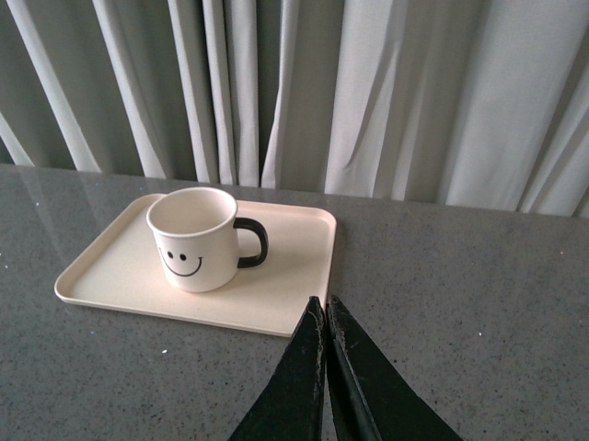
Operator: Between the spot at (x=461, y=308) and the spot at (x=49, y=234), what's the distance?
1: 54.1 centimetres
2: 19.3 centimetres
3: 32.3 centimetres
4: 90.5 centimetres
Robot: 1
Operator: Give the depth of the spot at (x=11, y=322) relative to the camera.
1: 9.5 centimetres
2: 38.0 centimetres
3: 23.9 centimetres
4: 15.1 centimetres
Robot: 2
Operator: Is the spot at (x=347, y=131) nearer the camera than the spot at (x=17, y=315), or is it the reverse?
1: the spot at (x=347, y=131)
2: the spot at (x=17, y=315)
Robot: 2
